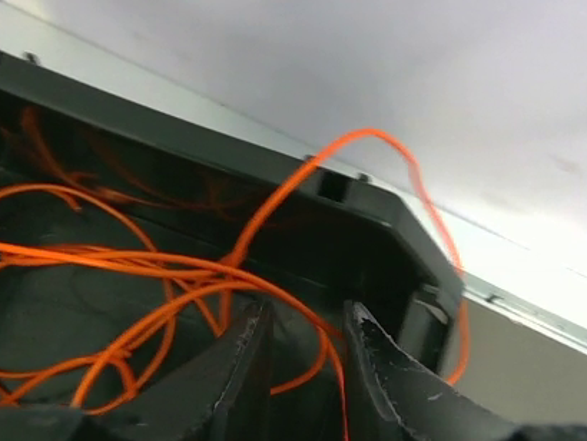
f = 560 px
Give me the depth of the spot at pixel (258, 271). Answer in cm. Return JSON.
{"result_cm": 20.6}

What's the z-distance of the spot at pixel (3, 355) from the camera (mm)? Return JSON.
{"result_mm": 189}

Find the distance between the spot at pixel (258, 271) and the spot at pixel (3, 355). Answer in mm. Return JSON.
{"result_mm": 92}

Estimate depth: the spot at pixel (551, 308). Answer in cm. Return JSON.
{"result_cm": 22.5}

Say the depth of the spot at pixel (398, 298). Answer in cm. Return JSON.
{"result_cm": 17.5}

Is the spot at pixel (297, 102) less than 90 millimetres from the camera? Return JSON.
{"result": false}

